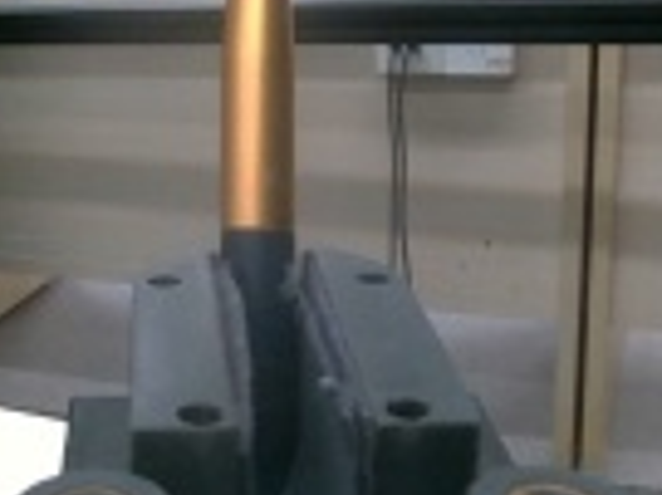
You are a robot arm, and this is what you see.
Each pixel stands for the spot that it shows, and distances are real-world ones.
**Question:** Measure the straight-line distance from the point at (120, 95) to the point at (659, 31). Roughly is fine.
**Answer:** 0.9 metres.

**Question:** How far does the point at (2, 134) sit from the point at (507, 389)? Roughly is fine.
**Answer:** 0.9 metres.

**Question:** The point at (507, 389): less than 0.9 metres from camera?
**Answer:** No.

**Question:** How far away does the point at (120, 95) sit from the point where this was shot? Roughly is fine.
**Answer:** 1.6 metres.

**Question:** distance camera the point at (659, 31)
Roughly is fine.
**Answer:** 1.0 metres.

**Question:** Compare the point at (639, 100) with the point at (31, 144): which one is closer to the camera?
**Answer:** The point at (639, 100).

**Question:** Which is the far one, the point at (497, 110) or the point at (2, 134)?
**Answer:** The point at (2, 134).

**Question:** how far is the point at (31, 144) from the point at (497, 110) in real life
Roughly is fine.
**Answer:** 0.8 metres.

